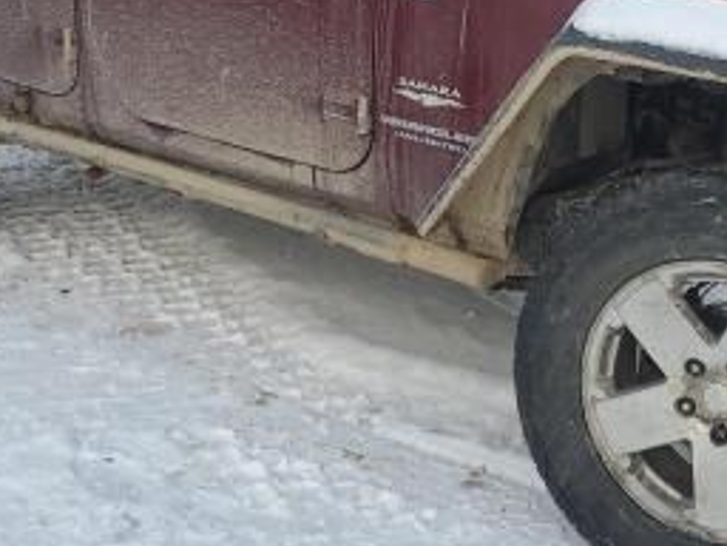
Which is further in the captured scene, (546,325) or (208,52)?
(208,52)

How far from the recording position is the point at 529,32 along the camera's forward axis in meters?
3.14

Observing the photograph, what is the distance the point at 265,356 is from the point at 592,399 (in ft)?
4.43

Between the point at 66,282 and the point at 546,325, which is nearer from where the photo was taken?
the point at 546,325

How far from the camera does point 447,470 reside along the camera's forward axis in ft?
12.0

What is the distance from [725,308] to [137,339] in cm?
186

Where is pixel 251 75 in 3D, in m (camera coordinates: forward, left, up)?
(3.74, 0.28, 0.49)

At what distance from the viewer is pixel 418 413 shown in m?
3.95

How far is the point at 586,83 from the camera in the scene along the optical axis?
3.22m

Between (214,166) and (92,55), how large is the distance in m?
0.51

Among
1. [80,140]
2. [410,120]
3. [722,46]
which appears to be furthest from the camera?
[80,140]

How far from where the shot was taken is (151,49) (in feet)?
13.1

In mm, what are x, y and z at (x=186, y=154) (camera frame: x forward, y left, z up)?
(4064, 479, 319)

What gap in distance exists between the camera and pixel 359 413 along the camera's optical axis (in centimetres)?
393

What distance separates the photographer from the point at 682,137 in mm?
3456

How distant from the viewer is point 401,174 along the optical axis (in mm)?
3502

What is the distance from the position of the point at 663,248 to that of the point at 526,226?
668 mm

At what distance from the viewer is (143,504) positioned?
347cm

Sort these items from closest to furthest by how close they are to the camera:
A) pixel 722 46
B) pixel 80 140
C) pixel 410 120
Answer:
pixel 722 46, pixel 410 120, pixel 80 140

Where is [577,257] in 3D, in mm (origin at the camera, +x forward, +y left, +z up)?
(3090, -443, 32)

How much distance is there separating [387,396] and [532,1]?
1.32 meters

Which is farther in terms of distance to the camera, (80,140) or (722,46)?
(80,140)

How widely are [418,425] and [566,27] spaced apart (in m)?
1.27
